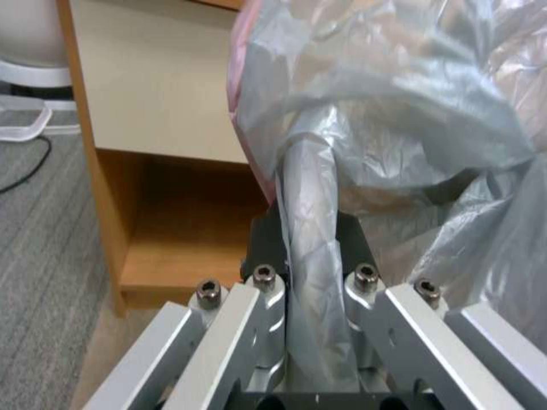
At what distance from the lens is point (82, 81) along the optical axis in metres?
0.309

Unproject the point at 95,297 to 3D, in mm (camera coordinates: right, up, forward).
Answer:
(-339, -132, 527)

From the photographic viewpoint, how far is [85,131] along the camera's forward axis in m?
0.336

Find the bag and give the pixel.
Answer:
(311,187)

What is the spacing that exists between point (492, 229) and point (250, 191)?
59.1cm

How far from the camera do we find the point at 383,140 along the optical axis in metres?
0.124

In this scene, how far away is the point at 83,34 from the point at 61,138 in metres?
0.654

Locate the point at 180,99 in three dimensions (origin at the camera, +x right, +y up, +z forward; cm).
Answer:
(-11.1, 9.5, 33.4)

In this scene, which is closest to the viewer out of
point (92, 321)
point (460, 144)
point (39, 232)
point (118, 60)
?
point (460, 144)

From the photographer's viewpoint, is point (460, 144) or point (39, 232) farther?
point (39, 232)

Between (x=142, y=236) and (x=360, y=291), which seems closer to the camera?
(x=360, y=291)

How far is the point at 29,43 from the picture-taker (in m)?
0.784

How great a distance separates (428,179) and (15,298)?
2.181 ft

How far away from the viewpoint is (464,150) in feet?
0.429

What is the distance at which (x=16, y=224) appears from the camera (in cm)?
59.2

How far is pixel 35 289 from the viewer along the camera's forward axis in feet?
1.685

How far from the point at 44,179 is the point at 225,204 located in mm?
464

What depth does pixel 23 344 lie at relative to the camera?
0.455m
